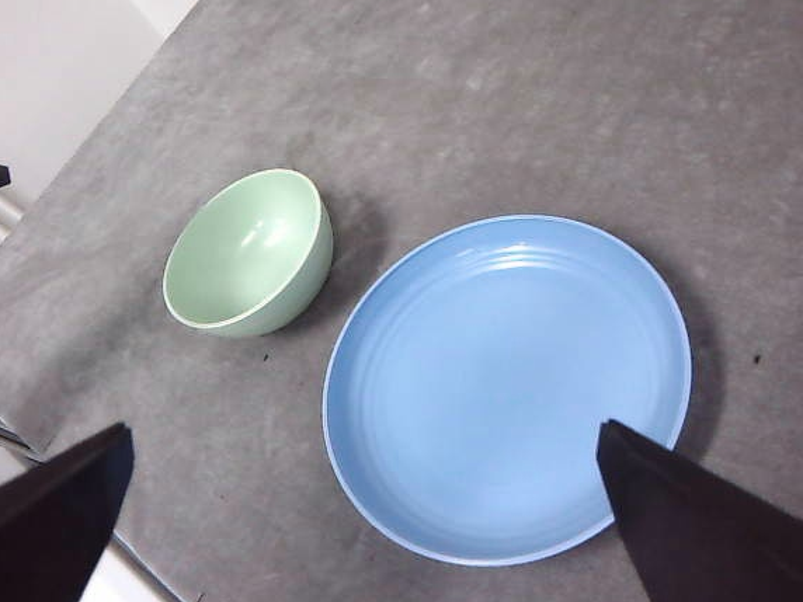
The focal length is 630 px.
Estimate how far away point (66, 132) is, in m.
1.336
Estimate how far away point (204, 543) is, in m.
0.395
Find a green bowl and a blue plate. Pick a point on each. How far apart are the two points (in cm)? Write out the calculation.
Green bowl: pixel (249, 263), depth ~ 52.2 cm
Blue plate: pixel (517, 333), depth ~ 36.0 cm
Offset in the image plane ~ 18.8 cm
Depth offset = 52.2 - 36.0 = 16.2 cm
Distance = sqrt(offset in the image plane**2 + depth offset**2) = sqrt(18.8**2 + 16.2**2) = 24.8 cm
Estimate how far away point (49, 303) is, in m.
0.633
